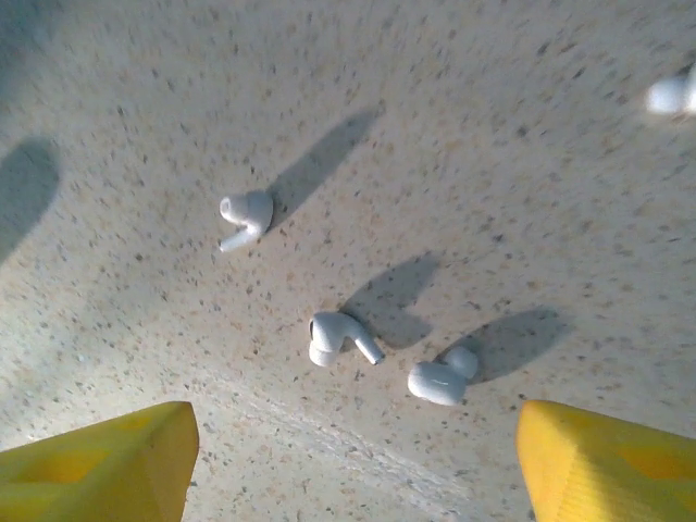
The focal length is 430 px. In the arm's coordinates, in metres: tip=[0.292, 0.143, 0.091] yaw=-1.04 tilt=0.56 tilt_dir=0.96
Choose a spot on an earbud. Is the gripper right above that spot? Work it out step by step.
Earbud: at (250, 211)
Going straight down, the gripper lands at: (406, 360)
Error right in the image ≈ -0.061 m
Error up in the image ≈ 0.061 m
Image right, in the arm's axes = (cos(yaw), sin(yaw)) = (cos(-1.04), sin(-1.04)) = (0.506, -0.862)
Image up, in the arm's axes = (-sin(yaw), cos(yaw)) = (0.862, 0.506)
Move = error right * image right + error up * image up = -0.061 * (0.506, -0.862) + 0.061 * (0.862, 0.506) = (0.022, 0.083) m
Target = tip + move = (0.292, 0.143) + (0.022, 0.083) = (0.314, 0.226) m
Distance to move = sqrt(0.022^2 + 0.083^2) = 0.086 m
Lined up (within 0.02 m)? 0.086 >= 0.02, so no
